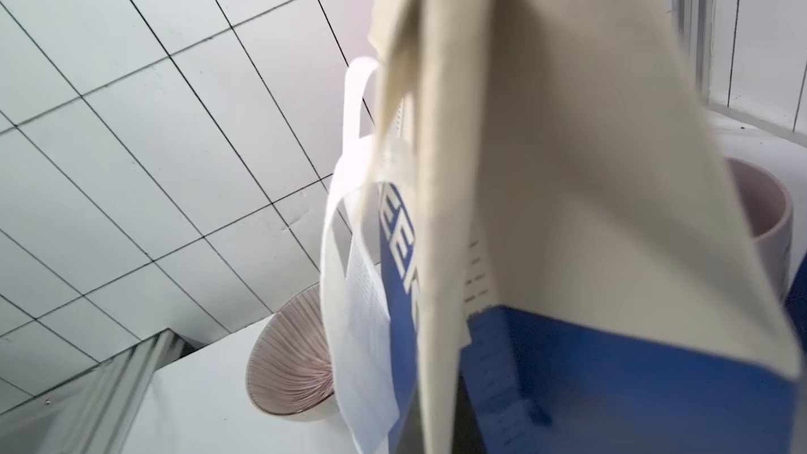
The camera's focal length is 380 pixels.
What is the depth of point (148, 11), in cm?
32.8
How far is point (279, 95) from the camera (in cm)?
38.8
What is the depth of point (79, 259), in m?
0.402
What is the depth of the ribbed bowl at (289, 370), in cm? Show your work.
Actual size ≈ 8.3 cm
Edges: (278, 311), (294, 414)
Size in the image = √((294 - 278)² + (414 - 311)²) = 104 px
Depth = focal length · actual size / size in the image = 380 · 8.3 / 104 = 30.3 cm
